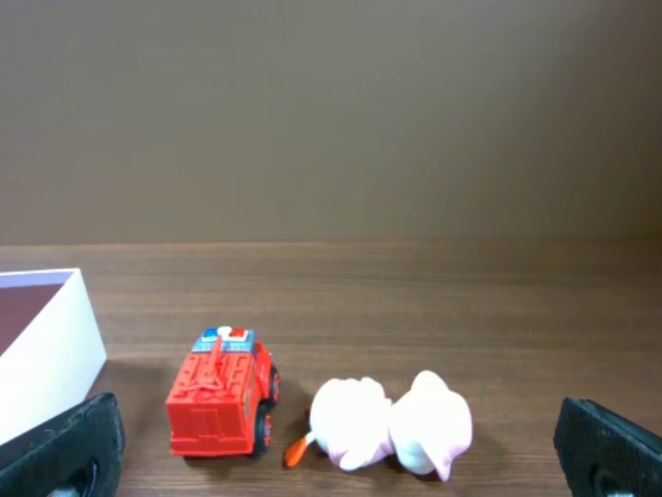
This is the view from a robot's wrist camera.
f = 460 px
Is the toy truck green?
No, it's red.
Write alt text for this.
A red toy truck and a pale toy on a wooden surface between two dark gripper fingers.
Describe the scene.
A red toy truck and a pale, rounded toy with an orange part sit on a brown wood-grain surface. Part of a white box is visible at the left, and dark gripper fingers show at both lower edges. A plain greyish wall is behind.
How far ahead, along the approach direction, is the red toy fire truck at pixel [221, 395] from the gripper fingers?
0.138 metres
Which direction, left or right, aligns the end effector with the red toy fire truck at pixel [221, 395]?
Left
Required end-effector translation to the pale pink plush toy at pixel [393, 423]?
0.026 metres to the right, then 0.152 metres down, then 0.148 metres forward
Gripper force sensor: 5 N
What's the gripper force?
5 N
